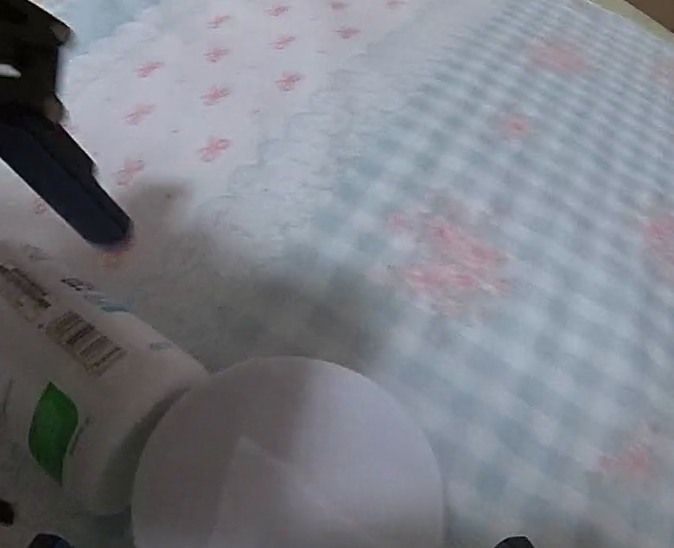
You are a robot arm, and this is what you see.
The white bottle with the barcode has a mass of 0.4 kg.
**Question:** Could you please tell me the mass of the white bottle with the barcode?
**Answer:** 0.4 kg

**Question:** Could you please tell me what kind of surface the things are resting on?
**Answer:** A patterned cloth or covering

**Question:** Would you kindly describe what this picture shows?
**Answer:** A white bottle with a green leaf-shaped mark and a barcode lies beside a round white object on a pale blue checked and white surface with pink flower designs, with dark gripper parts at the edges.

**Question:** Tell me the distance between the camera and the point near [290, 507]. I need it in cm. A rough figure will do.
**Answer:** about 10cm

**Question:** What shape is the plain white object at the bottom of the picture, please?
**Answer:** Round

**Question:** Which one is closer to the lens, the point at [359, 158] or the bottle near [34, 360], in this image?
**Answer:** the bottle near [34, 360]

